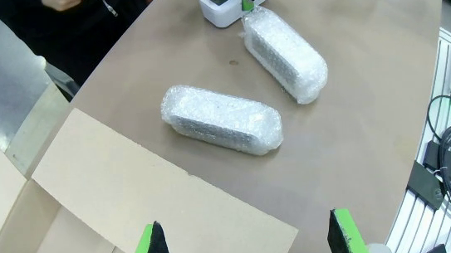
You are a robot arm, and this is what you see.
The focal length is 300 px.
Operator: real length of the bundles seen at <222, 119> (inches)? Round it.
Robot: approximately 7 in
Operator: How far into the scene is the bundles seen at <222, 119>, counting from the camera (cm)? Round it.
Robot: approximately 40 cm
